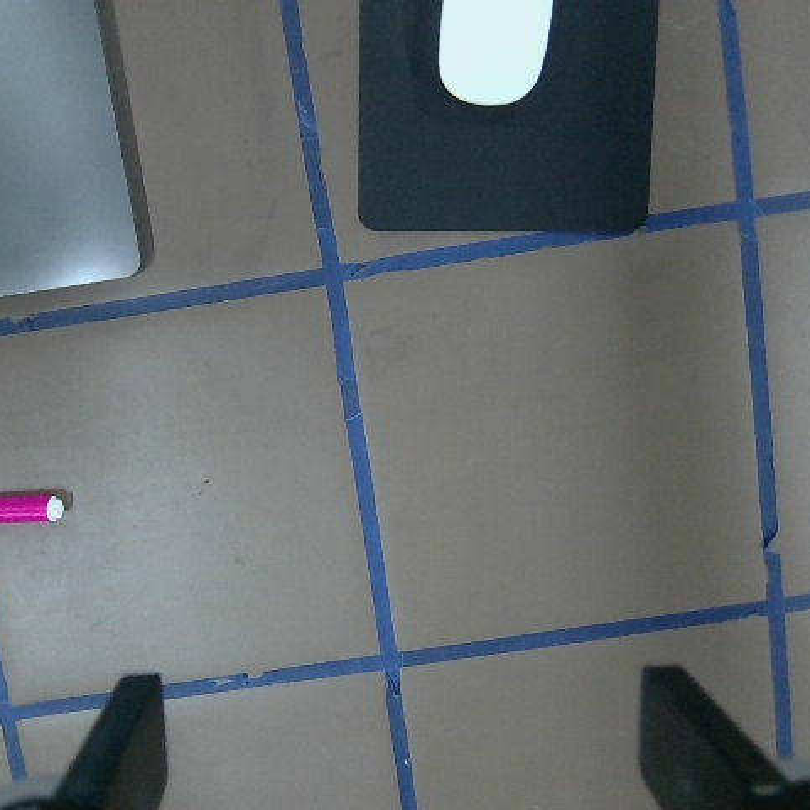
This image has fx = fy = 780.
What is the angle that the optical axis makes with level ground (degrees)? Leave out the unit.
81
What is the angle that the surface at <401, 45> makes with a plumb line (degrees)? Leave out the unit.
89
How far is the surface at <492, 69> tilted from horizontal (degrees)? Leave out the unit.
12
